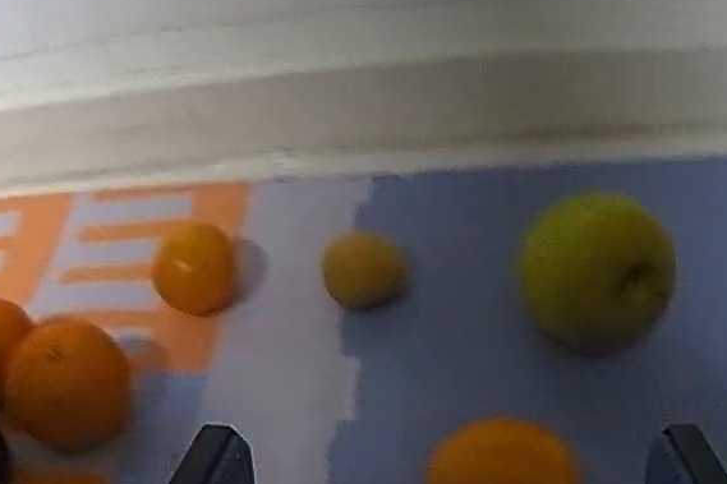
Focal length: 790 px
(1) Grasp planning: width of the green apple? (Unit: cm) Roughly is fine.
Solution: Approximately 5cm.
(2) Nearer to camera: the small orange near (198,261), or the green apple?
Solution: The green apple.
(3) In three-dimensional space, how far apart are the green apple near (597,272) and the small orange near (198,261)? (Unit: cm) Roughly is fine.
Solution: Approximately 13cm.
